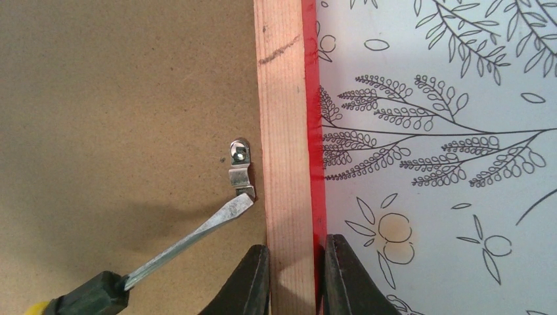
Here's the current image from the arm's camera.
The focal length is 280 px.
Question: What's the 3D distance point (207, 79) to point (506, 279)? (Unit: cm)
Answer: 12 cm

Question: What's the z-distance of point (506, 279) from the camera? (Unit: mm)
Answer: 84 mm

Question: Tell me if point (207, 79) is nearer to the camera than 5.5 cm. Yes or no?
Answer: No

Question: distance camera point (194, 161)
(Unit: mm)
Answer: 106 mm

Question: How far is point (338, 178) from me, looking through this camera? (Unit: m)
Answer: 0.10 m

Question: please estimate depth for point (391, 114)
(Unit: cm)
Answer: 9 cm

